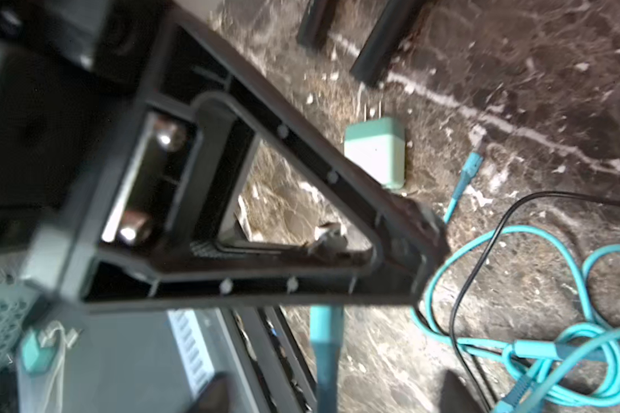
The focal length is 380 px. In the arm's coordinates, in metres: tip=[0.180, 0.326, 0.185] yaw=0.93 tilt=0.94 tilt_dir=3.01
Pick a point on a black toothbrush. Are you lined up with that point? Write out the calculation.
Black toothbrush: pixel (403, 8)
Going straight down, the gripper lands at: (347, 384)
Gap right in the picture ~ -0.030 m (measured in the arm's xy plane; from this camera angle, the point appears right of the landing spot)
Gap up in the picture ~ 0.218 m
Picture right, in the arm's axes = (cos(yaw), sin(yaw)) = (cos(0.93), sin(0.93)) = (0.598, 0.802)
Picture up, in the arm's axes = (-sin(yaw), cos(yaw)) = (-0.802, 0.598)
Move = gap right * picture right + gap up * picture up = -0.030 * (0.598, 0.802) + 0.218 * (-0.802, 0.598) = (-0.193, 0.106) m
Target = tip + move = (0.180, 0.326) + (-0.193, 0.106) = (-0.013, 0.432) m
Distance to move = sqrt((-0.193)**2 + 0.106**2) = 0.220 m
Lined up (within 0.02 m)? 0.220 >= 0.02, so no
